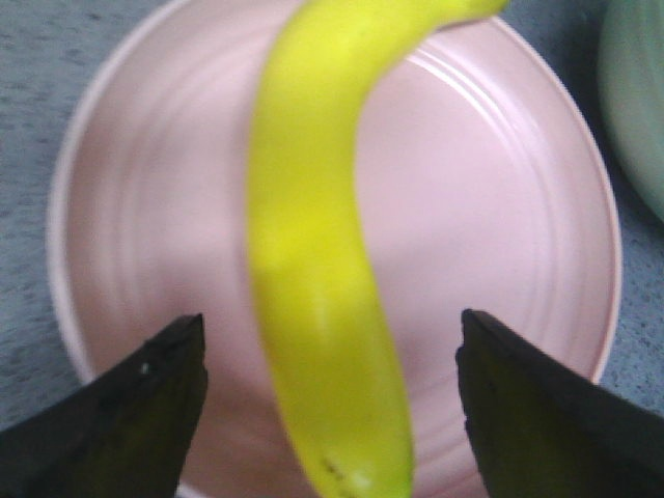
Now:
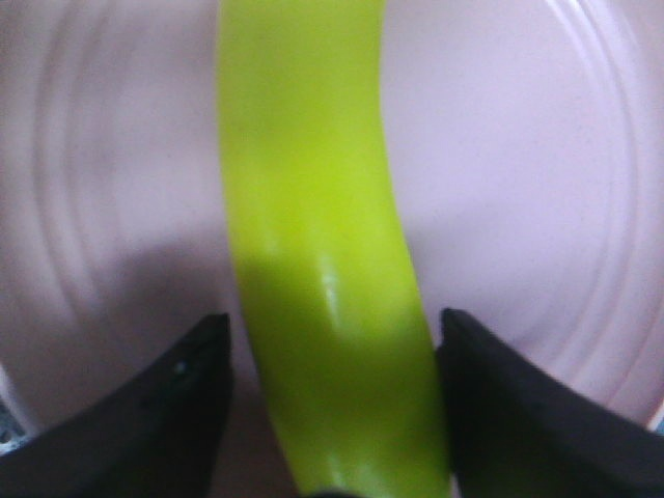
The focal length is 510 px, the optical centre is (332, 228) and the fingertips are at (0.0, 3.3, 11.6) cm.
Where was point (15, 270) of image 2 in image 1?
[86, 267]
